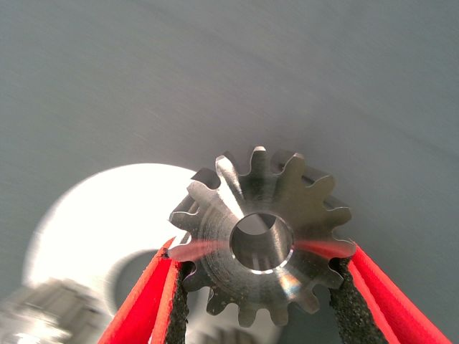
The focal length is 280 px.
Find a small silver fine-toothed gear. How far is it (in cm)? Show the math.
Position in the image: (262, 245)
Edge pixels: (223, 155), (291, 301)
Apparent size = √((291 − 223)² + (301 − 155)²) = 161 px
Real size ≈ 4.4 cm
Distance from the camera = focal length × real size ÷ apparent size = 280 × 4.4 ÷ 161 = 7.7 cm
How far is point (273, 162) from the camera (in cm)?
7.3
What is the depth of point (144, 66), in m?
0.147
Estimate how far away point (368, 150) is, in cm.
15.6
